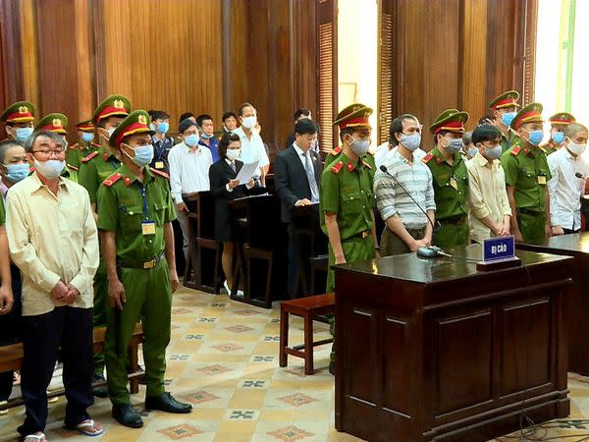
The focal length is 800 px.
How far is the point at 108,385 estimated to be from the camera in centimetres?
400

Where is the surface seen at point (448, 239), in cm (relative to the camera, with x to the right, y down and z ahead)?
(100, 12, 525)

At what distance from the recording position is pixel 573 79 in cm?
857

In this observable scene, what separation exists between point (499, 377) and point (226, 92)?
7222 millimetres

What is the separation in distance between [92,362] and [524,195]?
347cm

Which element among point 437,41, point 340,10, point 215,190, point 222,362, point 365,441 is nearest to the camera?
point 365,441

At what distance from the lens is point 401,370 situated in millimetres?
3536

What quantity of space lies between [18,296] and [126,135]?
43.6 inches

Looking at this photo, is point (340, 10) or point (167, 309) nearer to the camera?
point (167, 309)

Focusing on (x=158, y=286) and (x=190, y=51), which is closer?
(x=158, y=286)

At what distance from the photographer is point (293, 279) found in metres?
6.25

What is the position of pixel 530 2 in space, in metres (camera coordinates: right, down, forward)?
(2.49, -2.31, 8.58)

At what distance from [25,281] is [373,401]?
1663 mm

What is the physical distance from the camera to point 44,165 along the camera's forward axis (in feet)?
11.6

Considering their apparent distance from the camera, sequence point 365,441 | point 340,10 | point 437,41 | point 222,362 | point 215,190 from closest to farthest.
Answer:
1. point 365,441
2. point 222,362
3. point 215,190
4. point 437,41
5. point 340,10

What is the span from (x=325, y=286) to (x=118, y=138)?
265 cm

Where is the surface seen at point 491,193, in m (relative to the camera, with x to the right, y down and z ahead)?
(1.34, -0.18, 5.53)

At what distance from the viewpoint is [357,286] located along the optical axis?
3.72 m

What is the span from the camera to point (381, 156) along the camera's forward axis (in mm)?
7364

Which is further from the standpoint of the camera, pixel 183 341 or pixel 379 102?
pixel 379 102

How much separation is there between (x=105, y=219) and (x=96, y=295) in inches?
32.3

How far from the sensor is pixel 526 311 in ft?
12.7

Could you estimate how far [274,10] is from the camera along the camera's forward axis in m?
9.77
